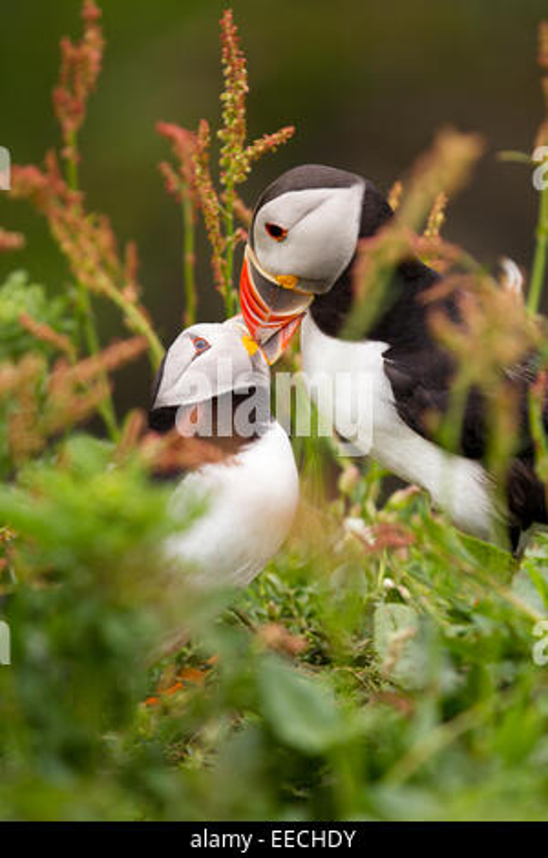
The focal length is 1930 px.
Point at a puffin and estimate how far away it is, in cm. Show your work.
Position in the image: (242, 444)
Endpoints: (210, 324), (242, 586)
Size in pixels = sqrt((242 - 210)^2 + (586 - 324)^2) = 264 px
True size: about 12.2 cm
Depth = focal length * true size / size in pixels = 1930 * 12.2 / 264 = 89.2 cm
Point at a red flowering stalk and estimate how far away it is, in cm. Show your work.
Position in the image: (231, 174)
Endpoints: (190, 320), (231, 13)
Size in pixels = sqrt((231 - 190)^2 + (320 - 13)^2) = 310 px
True size: about 15.2 cm
Depth = focal length * true size / size in pixels = 1930 * 15.2 / 310 = 94.6 cm
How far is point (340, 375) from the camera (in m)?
0.994
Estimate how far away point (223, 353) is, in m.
0.911
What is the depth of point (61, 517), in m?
0.695
